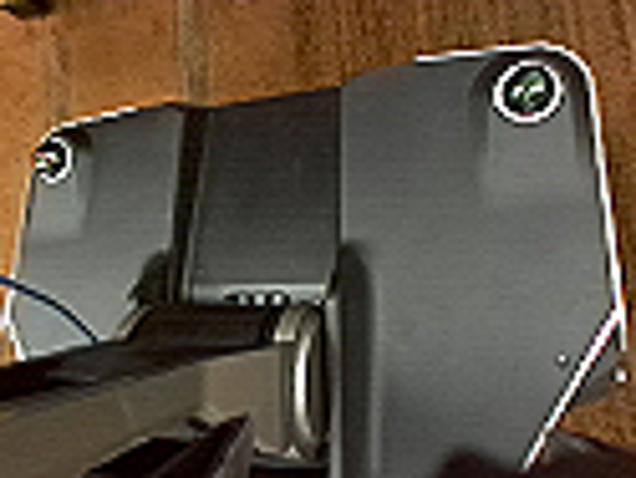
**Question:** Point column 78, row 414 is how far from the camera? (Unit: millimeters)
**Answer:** 182 millimeters

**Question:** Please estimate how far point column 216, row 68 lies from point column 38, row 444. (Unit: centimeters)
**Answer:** 75.9 centimeters

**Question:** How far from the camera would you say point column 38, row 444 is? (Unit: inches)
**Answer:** 6.6 inches

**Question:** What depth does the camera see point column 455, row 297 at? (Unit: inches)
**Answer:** 15.1 inches

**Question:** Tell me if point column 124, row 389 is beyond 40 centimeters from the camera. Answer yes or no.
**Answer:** no

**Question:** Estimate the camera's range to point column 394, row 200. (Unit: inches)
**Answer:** 16.4 inches

